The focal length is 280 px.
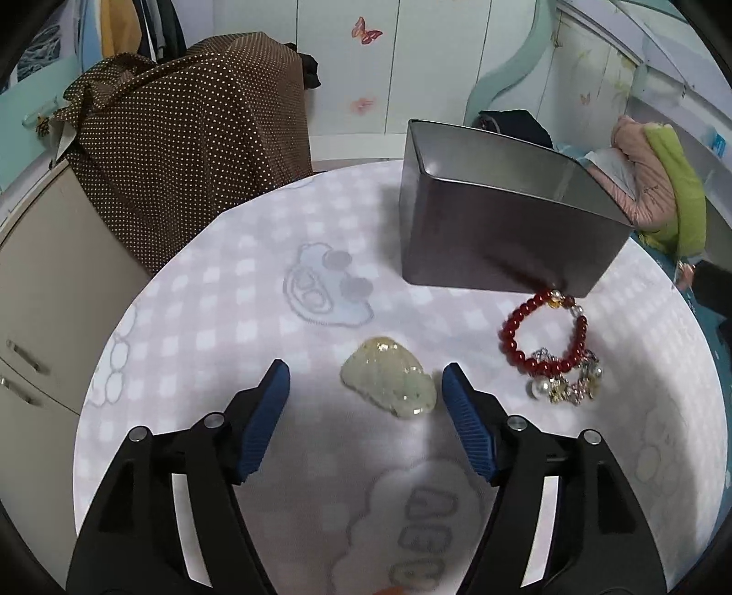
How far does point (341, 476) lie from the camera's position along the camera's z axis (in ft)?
0.314

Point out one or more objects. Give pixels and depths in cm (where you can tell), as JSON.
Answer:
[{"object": "red bead bracelet", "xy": [545, 339]}, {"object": "pale green carved pendant", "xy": [391, 385], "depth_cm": 11.9}, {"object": "grey metal tin", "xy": [494, 229], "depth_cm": 12.4}]

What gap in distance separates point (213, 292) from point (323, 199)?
111mm

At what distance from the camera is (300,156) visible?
0.751 meters

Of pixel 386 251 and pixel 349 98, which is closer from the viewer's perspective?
pixel 386 251

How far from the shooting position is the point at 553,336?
0.140m

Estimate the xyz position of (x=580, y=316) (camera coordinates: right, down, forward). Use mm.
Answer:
(138, 14, 142)

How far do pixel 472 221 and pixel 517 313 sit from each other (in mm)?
61

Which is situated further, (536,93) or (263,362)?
(536,93)

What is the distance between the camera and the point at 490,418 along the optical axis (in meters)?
0.077

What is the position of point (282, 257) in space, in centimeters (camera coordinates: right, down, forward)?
(-5.2, -2.3, 17.0)

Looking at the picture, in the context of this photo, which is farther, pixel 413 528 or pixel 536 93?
pixel 536 93

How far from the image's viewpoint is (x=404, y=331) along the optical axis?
0.141 metres

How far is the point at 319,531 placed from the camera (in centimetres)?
8.0

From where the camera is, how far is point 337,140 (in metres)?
1.052

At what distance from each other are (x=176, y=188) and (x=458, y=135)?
1.820 feet

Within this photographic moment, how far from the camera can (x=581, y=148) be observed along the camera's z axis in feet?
3.720

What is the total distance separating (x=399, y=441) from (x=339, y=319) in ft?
0.222
